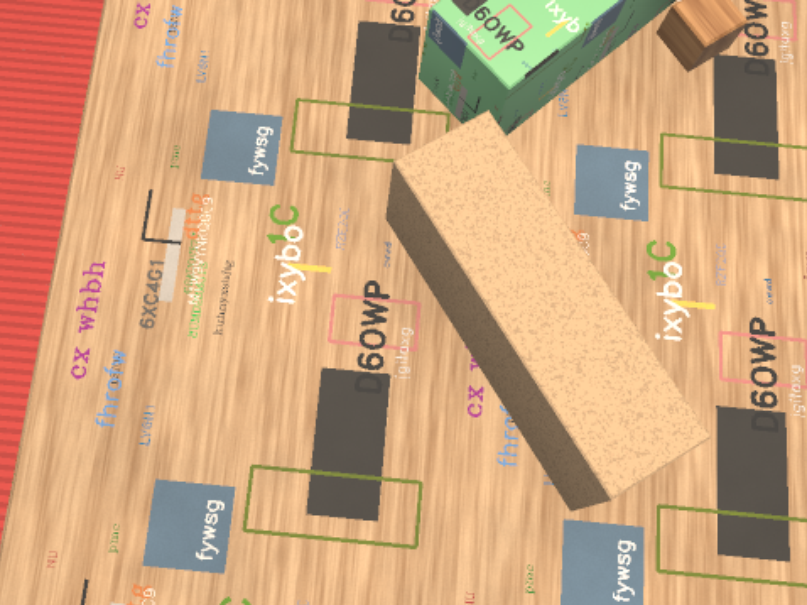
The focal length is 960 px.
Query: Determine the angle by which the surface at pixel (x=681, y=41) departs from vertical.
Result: 0 degrees.
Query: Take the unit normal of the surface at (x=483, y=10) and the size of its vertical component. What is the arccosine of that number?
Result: 0 degrees.
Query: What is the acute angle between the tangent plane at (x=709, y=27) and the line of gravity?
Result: 89 degrees.
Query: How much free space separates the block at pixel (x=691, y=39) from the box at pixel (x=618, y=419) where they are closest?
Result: 11.3 cm.
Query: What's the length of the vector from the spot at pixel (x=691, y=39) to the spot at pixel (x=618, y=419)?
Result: 18.9 cm.
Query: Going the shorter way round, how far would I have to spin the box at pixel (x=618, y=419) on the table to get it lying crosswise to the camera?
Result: 59 degrees.
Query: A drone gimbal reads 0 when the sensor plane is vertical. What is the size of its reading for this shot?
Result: 74 degrees.
